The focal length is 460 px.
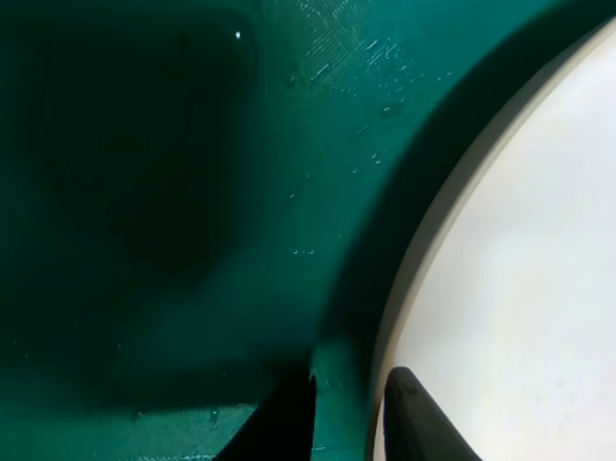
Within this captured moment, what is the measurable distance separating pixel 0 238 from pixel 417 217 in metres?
0.073

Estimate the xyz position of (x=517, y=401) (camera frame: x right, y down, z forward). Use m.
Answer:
(0.054, 0.044, 0.112)

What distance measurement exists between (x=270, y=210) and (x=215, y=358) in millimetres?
32

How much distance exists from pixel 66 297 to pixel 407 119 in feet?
0.224

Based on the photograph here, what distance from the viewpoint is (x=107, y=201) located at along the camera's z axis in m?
0.078

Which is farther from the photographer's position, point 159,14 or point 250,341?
point 250,341

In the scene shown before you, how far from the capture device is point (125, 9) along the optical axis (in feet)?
0.231

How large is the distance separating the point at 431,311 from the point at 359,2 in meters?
0.063

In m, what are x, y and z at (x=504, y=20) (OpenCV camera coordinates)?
(0.037, -0.040, 0.082)

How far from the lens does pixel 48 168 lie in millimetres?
75

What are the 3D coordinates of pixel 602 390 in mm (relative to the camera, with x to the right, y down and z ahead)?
(82, 45, 119)

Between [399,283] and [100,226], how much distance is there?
0.188 feet

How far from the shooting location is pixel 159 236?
0.082 m

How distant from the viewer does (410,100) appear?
0.083m

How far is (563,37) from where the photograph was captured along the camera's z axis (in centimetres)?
8.6

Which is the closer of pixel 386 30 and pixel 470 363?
pixel 386 30

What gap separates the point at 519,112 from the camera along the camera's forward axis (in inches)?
3.44

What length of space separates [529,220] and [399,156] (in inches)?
1.40

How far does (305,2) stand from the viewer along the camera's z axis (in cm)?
7.5

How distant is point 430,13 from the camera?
3.12 inches
